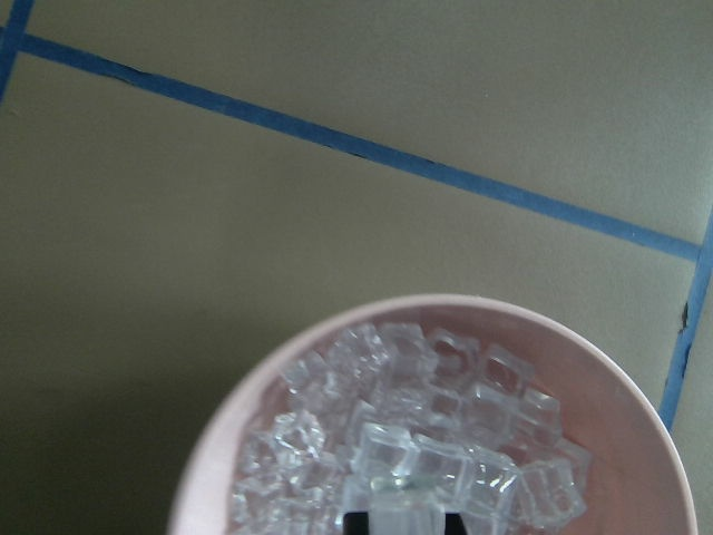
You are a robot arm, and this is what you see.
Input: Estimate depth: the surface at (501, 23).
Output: 29.3 cm
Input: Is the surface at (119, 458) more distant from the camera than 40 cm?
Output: no
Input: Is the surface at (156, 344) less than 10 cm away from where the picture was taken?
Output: no
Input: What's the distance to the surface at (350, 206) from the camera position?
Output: 28.5 cm
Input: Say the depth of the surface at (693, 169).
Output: 30.1 cm
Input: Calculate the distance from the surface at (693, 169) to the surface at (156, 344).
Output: 32.1 cm
